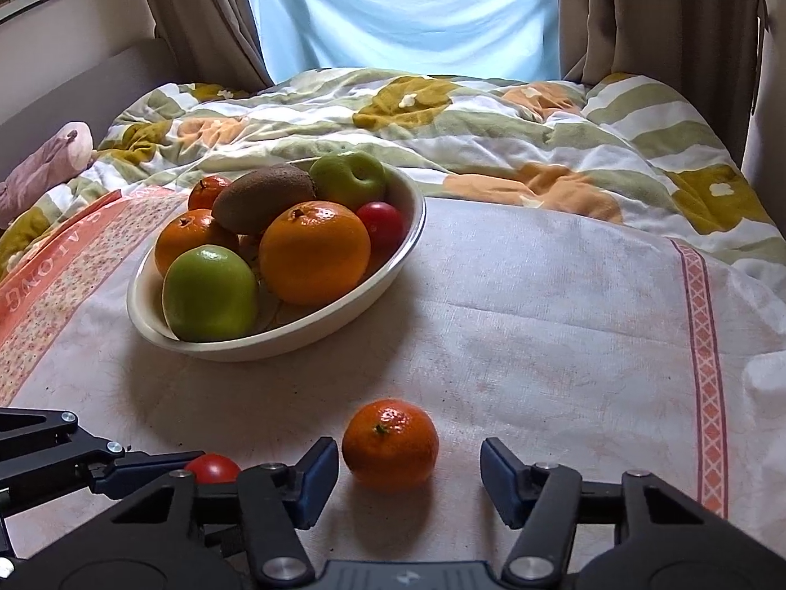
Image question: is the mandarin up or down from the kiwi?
down
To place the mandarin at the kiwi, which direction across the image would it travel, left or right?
left
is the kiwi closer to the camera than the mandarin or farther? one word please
farther
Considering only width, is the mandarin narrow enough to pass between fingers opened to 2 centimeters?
no
